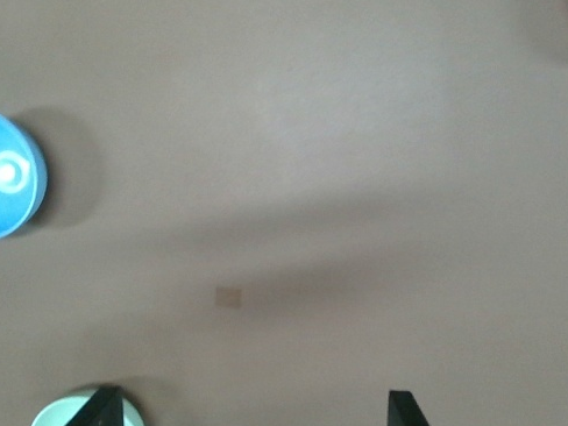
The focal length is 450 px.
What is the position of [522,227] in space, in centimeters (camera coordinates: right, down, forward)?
(26.3, 1.6, 49.1)

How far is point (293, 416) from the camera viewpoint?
53.4 cm

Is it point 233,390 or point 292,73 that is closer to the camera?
point 292,73

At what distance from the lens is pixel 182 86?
495 millimetres

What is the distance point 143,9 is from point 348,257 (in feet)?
1.14

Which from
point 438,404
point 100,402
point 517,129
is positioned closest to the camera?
point 100,402

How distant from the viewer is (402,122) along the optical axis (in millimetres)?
486

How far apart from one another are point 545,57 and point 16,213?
592 mm

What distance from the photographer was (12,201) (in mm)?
506

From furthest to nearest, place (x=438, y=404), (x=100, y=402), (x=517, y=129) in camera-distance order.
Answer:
(x=438, y=404)
(x=517, y=129)
(x=100, y=402)

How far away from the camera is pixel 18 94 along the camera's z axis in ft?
1.66

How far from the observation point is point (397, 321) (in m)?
0.51

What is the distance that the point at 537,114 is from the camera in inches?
18.76

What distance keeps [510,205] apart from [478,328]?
14.5cm

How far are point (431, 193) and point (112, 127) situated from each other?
1.179ft

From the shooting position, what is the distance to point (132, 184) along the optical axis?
51.1 centimetres

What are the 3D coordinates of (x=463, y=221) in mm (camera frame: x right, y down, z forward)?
(199, 10, 495)

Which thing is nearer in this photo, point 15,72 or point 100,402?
point 100,402

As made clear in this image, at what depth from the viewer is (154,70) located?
0.49 meters

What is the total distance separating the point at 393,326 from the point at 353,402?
0.11 metres

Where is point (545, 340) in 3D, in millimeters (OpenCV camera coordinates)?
(301, 147, 505)

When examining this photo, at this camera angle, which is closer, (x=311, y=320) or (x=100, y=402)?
(x=100, y=402)

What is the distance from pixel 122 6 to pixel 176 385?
43.5 cm
